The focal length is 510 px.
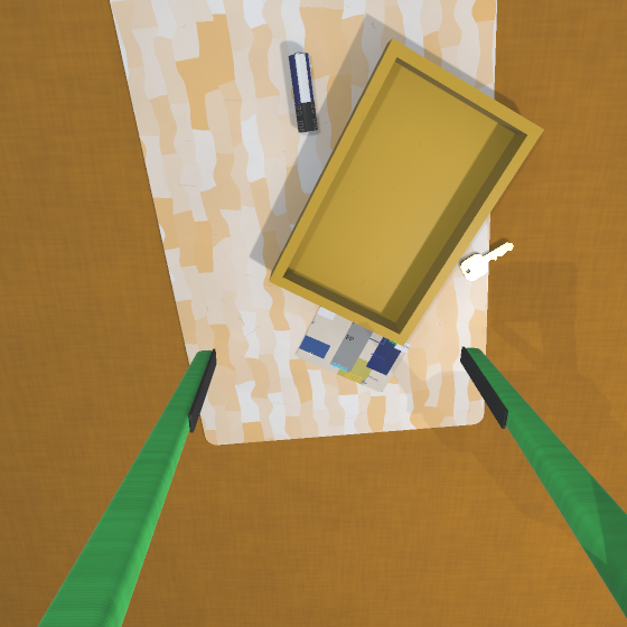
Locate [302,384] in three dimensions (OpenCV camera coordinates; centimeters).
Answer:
(-1.0, 6.4, 45.3)

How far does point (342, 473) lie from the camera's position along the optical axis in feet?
1.620

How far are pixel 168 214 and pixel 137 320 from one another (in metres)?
0.099

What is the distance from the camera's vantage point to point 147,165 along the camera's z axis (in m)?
0.381

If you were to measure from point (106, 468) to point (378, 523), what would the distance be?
0.277 m

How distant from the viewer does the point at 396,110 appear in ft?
1.190

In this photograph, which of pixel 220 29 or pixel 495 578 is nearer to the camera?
pixel 220 29

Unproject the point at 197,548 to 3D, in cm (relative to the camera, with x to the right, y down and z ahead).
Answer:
(-12.2, 24.7, 53.2)

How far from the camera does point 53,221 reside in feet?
1.316

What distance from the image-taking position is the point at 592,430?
473 mm

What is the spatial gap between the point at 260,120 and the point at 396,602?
0.518 metres

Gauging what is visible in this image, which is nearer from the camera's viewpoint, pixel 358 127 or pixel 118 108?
pixel 358 127

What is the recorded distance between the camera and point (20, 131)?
1.232 feet

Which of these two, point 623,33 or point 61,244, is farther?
point 61,244

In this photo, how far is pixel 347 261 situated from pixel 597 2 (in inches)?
9.60

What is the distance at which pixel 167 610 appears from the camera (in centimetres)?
56.9

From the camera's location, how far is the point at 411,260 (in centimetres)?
40.5
